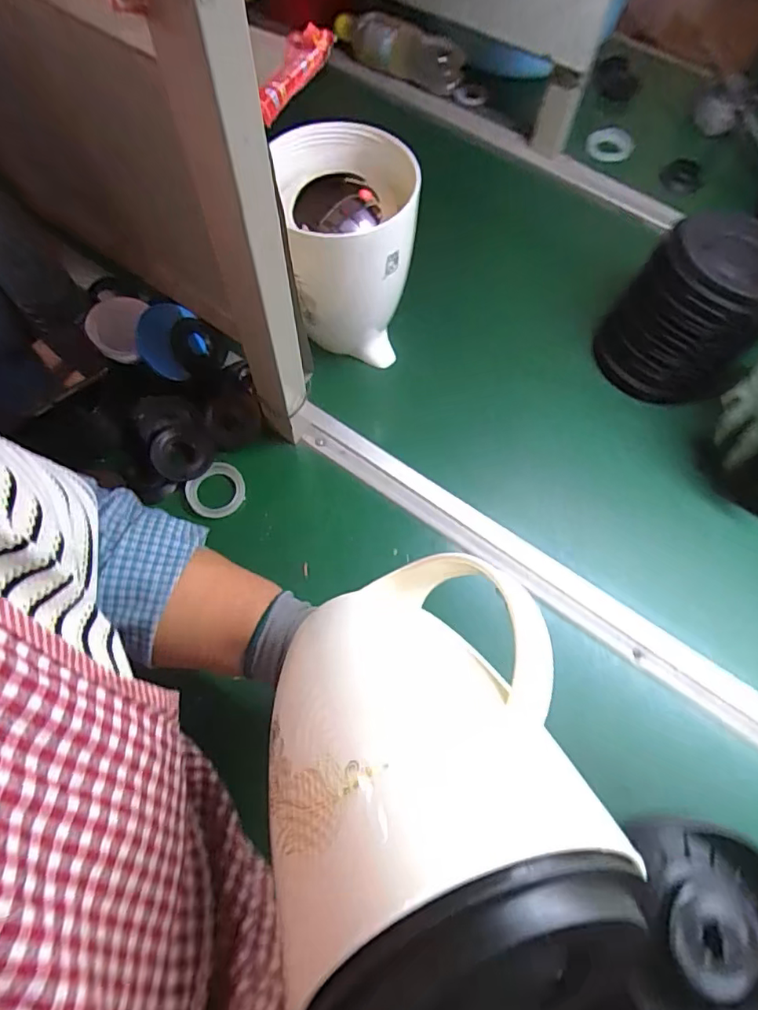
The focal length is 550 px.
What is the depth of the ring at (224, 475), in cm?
54.3
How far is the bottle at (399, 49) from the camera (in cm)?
66.2
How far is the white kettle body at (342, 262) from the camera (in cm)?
53.2
